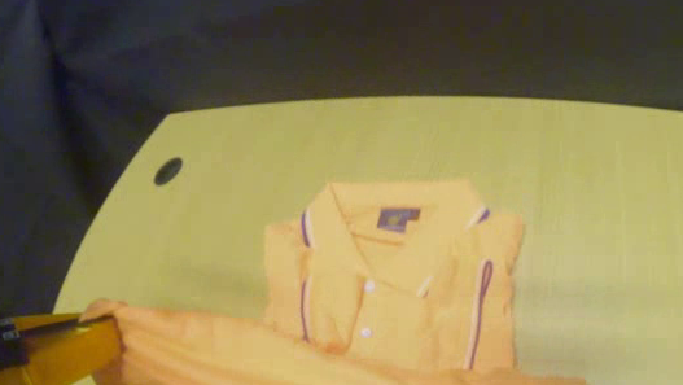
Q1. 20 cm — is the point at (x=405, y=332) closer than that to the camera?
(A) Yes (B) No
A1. (B) No

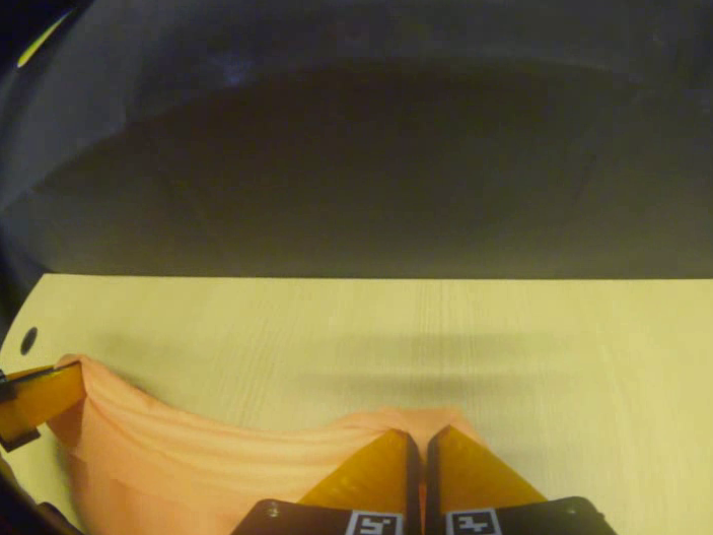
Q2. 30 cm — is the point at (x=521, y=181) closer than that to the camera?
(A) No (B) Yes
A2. (B) Yes

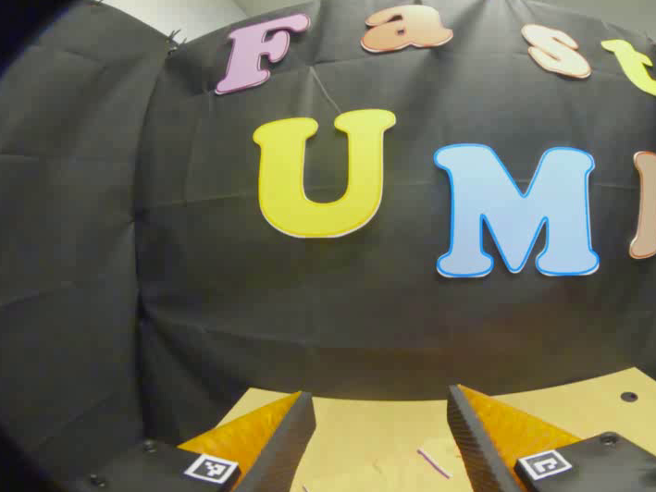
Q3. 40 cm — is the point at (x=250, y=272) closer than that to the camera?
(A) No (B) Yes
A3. (A) No

